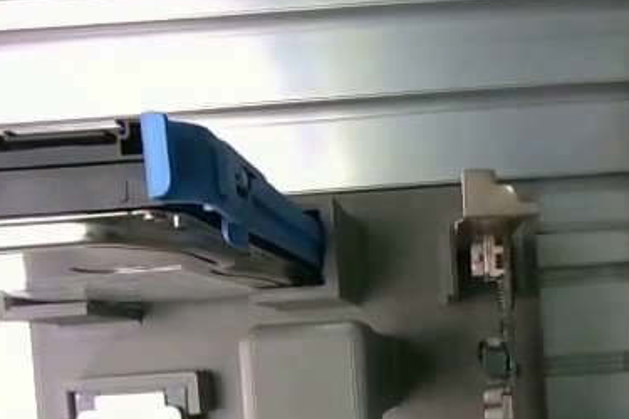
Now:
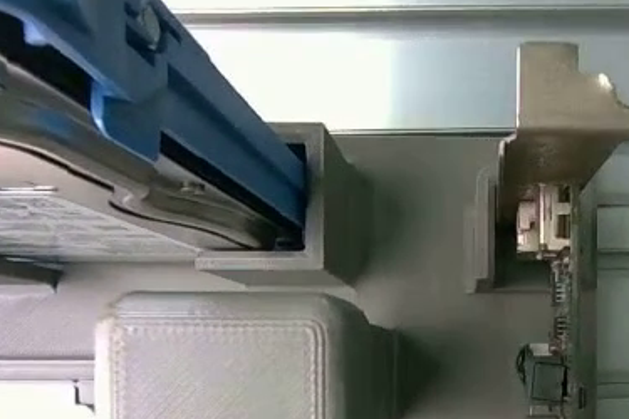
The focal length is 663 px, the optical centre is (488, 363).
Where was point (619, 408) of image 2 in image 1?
[562, 383]
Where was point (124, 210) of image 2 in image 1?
[218, 272]
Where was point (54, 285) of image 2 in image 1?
[140, 320]
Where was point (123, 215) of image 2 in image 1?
[215, 275]
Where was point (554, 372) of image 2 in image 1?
[501, 356]
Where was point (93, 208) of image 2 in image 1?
[198, 273]
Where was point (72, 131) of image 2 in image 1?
[206, 239]
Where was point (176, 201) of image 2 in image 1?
[246, 263]
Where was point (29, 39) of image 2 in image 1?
[204, 209]
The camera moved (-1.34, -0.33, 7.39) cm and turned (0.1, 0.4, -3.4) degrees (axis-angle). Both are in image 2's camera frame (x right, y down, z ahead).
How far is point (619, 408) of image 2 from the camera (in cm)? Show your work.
In image 1: (562, 383)
Lens distortion: small
Without the rotation = (562, 383) rotated by (-0.1, -0.4, 3.4) degrees = (556, 388)
Parallax in x = 556 − 619 = -63 px
Pixels from centre = 556 − 488 = 68 px
Depth = (focal length × move right − pixels from centre × move ahead) ÷ parallax = (663 × (-1.34) − 68 × 7.39) ÷ (-63) = (-888.42 − 502.52) ÷ (-63) = -1390.94 ÷ (-63) = 22.1 cm
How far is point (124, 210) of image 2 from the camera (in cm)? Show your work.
In image 1: (218, 272)
Lens distortion: small
Without the rotation = (218, 272) rotated by (-0.1, -0.4, 3.4) degrees = (219, 257)
Parallax in x = 219 − 124 = 95 px
Pixels from centre = 219 − 488 = -269 px
Depth = (focal length × move right − pixels from centre × move ahead) ÷ parallax = (663 × (-1.34) − (-269) × 7.39) ÷ 95 = (-888.42 − (-1987.91)) ÷ 95 = 1099.49 ÷ 95 = 11.6 cm
